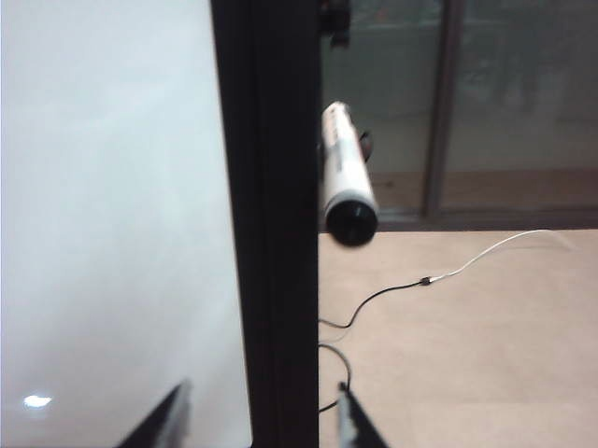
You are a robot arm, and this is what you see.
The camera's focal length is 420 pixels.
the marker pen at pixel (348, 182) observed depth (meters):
0.130
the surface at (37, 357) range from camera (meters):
0.218
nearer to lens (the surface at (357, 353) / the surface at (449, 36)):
surface at (357, 353)
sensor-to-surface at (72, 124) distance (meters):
0.167
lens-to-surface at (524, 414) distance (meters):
1.079
